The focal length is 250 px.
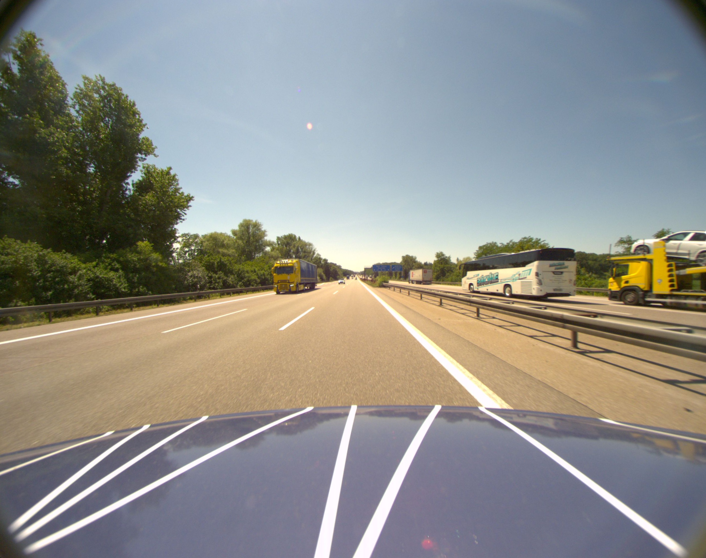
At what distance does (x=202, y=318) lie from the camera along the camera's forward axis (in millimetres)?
11604

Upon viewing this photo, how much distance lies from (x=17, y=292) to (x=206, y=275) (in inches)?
566

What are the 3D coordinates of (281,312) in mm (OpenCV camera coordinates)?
(-3727, 1587, 12672)

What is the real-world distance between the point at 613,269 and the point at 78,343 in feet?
75.4

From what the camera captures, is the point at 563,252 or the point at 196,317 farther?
the point at 563,252

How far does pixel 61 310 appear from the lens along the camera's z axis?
445 inches

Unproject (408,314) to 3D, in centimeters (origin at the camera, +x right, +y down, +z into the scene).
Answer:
(236, 142, 1069)

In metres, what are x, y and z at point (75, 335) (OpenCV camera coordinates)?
(-9.41, 1.83, 8.37)

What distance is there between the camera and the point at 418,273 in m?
65.2

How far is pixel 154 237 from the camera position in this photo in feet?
74.4

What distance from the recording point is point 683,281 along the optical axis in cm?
1203

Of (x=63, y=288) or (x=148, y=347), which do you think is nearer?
(x=148, y=347)

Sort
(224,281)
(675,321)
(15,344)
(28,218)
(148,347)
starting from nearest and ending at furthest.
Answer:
(148,347)
(15,344)
(675,321)
(28,218)
(224,281)

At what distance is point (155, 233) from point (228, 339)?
2281 centimetres

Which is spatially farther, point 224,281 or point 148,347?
point 224,281

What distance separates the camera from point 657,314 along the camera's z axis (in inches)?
444

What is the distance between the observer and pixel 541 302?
1650 cm

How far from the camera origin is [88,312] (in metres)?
13.7

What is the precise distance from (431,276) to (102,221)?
54.6 m

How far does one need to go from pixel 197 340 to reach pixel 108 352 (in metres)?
1.89

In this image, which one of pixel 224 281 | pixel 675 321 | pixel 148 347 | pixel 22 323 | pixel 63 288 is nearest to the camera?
pixel 148 347

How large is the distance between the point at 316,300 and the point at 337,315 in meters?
7.79

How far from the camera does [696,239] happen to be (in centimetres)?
1178
